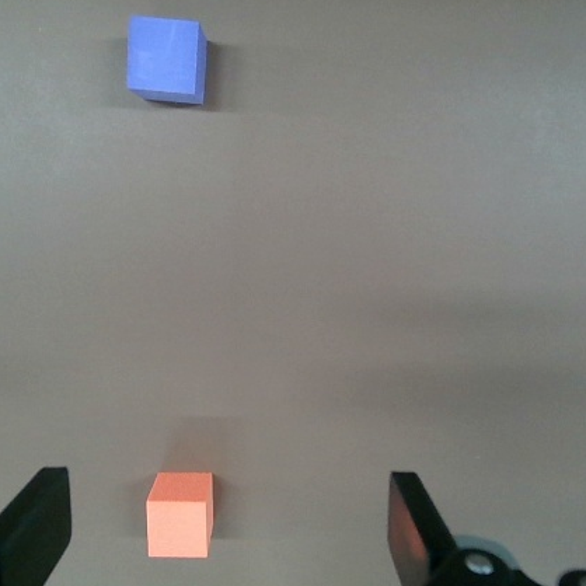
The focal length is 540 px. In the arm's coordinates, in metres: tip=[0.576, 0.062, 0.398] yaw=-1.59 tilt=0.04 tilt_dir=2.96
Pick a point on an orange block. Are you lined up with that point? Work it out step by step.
Orange block: pixel (178, 513)
Going straight down, the gripper lands at: (258, 281)
Offset right in the picture: about -0.083 m
Offset up in the picture: about -0.227 m
Picture right, in the arm's axes = (cos(yaw), sin(yaw)) = (cos(-1.59), sin(-1.59)) = (-0.019, -1.000)
Picture up, in the arm's axes = (-sin(yaw), cos(yaw)) = (1.000, -0.019)
Move = offset right * picture right + offset up * picture up = -0.083 * (-0.019, -1.000) + (-0.227) * (1.000, -0.019) = (-0.225, 0.087) m
New position = tip + move = (0.576, 0.062) + (-0.225, 0.087) = (0.351, 0.149) m
Length of the move = sqrt((-0.225)^2 + 0.087^2) = 0.241 m
Lined up (within 0.02 m)? 0.241 >= 0.02, so no
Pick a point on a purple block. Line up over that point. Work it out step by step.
Purple block: pixel (164, 60)
Going straight down, the gripper lands at: (258, 281)
Offset right in the picture: about -0.077 m
Offset up in the picture: about 0.206 m
Picture right, in the arm's axes = (cos(yaw), sin(yaw)) = (cos(-1.59), sin(-1.59)) = (-0.019, -1.000)
Picture up, in the arm's axes = (-sin(yaw), cos(yaw)) = (1.000, -0.019)
Move = offset right * picture right + offset up * picture up = -0.077 * (-0.019, -1.000) + 0.206 * (1.000, -0.019) = (0.207, 0.073) m
New position = tip + move = (0.576, 0.062) + (0.207, 0.073) = (0.783, 0.135) m
Length of the move = sqrt(0.207^2 + 0.073^2) = 0.219 m
Already lined up (within 0.02 m)? 0.219 >= 0.02, so no
